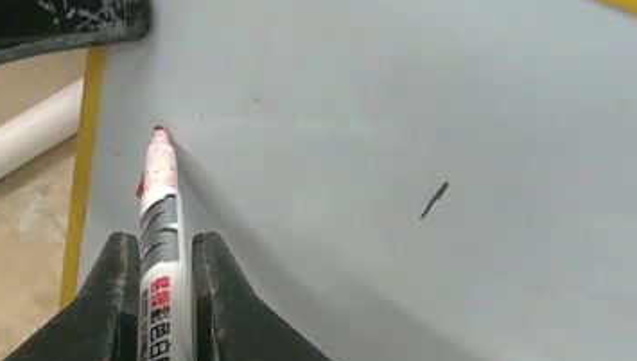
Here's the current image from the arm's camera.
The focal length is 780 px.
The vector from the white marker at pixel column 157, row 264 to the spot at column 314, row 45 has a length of 7 cm.
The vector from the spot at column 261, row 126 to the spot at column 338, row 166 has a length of 2 cm.
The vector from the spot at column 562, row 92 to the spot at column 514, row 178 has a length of 2 cm.
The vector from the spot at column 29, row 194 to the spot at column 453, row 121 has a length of 31 cm.
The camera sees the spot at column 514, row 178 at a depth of 17 cm.
